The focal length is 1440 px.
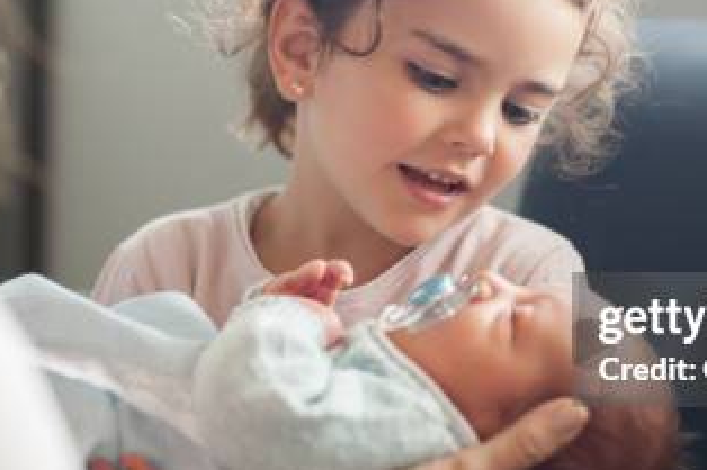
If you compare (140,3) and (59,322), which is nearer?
(59,322)

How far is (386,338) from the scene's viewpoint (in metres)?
0.73

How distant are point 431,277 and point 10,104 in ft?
1.52

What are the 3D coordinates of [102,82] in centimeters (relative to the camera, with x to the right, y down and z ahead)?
(-18, -11, 106)

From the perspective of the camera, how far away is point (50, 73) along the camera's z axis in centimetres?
110

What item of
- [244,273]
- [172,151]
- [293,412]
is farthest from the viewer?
[172,151]

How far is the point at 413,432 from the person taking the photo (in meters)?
0.70

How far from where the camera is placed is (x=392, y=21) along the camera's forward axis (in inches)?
30.5

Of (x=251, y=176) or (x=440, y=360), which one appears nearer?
(x=440, y=360)

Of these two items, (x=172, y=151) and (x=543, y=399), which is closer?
(x=543, y=399)

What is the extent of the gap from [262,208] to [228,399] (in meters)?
0.17

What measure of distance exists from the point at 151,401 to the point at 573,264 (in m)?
0.24

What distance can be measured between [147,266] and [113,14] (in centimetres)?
27

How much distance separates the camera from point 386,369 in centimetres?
72

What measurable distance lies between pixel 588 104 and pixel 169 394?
27 centimetres

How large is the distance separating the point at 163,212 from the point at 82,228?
0.26 ft

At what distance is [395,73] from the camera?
77cm

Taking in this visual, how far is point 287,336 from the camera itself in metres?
0.72

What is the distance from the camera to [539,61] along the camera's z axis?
760 millimetres

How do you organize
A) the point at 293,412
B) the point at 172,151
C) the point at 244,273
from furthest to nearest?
the point at 172,151 → the point at 244,273 → the point at 293,412

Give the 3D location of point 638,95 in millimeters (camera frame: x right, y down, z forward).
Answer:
(160, -78, 800)

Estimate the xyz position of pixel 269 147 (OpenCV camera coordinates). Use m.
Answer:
(-0.05, -0.05, 0.87)

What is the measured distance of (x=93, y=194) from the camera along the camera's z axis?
102 centimetres
